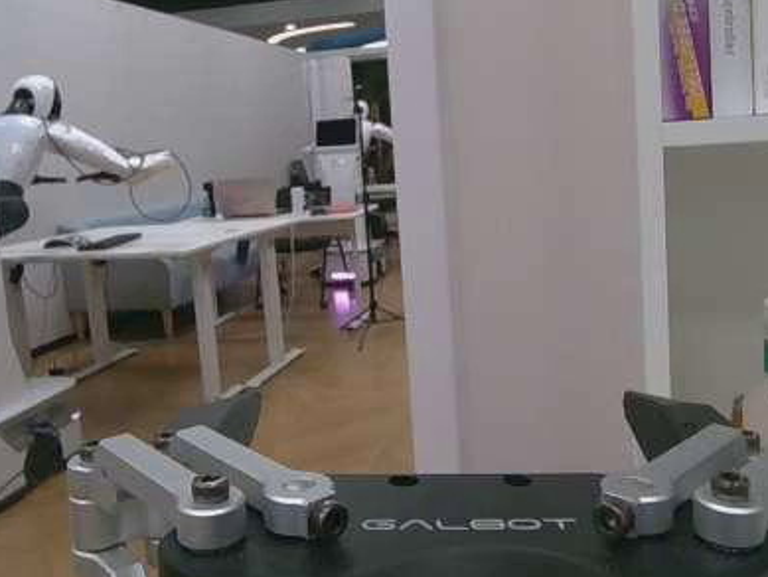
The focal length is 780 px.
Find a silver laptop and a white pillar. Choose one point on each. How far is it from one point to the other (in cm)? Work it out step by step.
Silver laptop: pixel (249, 196), depth ≈ 456.0 cm
White pillar: pixel (526, 117), depth ≈ 83.0 cm
Gap in the image plane ≈ 102.6 cm
Depth gap = 456.0 - 83.0 = 373.0 cm
Distance = √(gap in the image plane² + depth gap²) = √(102.6² + 373.0²) = 386.9 cm
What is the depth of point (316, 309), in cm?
491.4
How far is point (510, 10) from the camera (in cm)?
82.0
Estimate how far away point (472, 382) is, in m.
0.881
